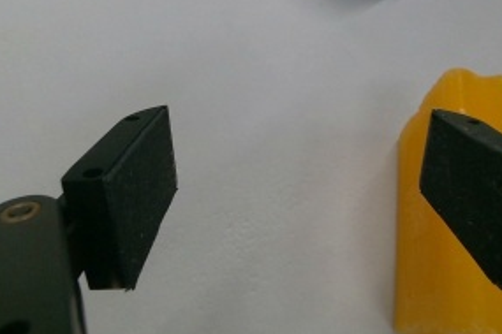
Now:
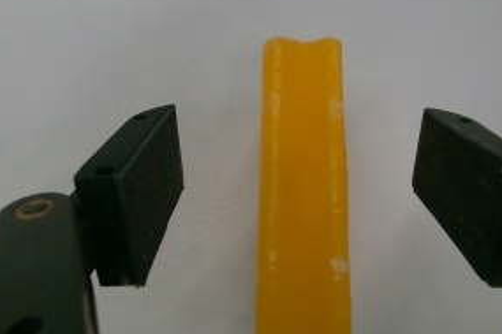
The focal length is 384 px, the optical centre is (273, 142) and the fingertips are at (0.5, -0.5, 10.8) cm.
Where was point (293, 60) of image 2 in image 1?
[472, 87]
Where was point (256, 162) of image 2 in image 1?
[389, 180]
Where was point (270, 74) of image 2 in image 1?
[455, 95]
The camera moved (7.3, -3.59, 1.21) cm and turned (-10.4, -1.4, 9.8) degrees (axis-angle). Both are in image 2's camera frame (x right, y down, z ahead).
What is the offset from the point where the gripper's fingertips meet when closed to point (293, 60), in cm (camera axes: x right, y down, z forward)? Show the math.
Same point in image 1: (472, 87)
Lens distortion: small
Corrected for the turn = (472, 87) rotated by (10.4, 1.4, -9.8) degrees = (476, -25)
Disparity in x = 476 - 293 = 183 px
Pixels from centre = 476 - 273 = 203 px
Depth = (focal length * move right - pixels from centre * move ahead) / disparity = (384 * 7.3 - 203 * 1.21) / 183 = (2803.2 - 245.63) / 183 = 2557.57 / 183 = 14.0 cm
Right of the camera = (x - centre x) * depth / focal length = (293 - 273) * 14.0 / 384 = 0.7 cm
Down from the camera = (y - centre y) * depth / focal length = (60 - 142) * 14.0 / 384 = -3.0 cm
Offset = (right, down, depth) - fingertips = (0.7, -3.0, 14.0) - (0.5, -0.5, 10.8) = (0.2, -2.5, 3.2) cm
Would closing now pinch that exact spot? no
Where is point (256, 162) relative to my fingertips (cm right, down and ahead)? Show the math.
Same point in image 1: (389, 180)
Lens distortion: small
Corrected for the turn = (389, 180) rotated by (10.4, 1.4, -9.8) degrees = (399, 89)
Disparity in x = 399 - 256 = 143 px
Pixels from centre = 399 - 273 = 126 px
Depth = (focal length * move right - pixels from centre * move ahead) / disparity = (384 * 7.3 - 126 * 1.21) / 143 = (2803.2 - 152.46) / 143 = 2650.74 / 143 = 18.5 cm
Right of the camera = (x - centre x) * depth / focal length = (256 - 273) * 18.5 / 384 = -0.8 cm
Down from the camera = (y - centre y) * depth / focal length = (162 - 142) * 18.5 / 384 = 1.0 cm
Offset = (right, down, depth) - fingertips = (-0.8, 1.0, 18.5) - (0.5, -0.5, 10.8) = (-1.3, 1.5, 7.7) cm
Would closing now pinch that exact spot? no
